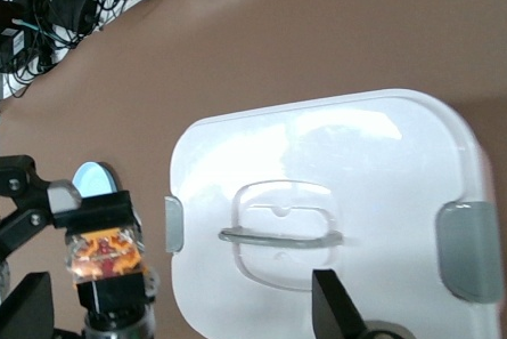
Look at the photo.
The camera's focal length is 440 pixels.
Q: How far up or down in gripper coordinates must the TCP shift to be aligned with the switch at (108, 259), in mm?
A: 24 millimeters down
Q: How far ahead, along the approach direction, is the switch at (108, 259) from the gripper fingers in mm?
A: 69 millimeters
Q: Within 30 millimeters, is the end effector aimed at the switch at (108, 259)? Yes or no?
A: no
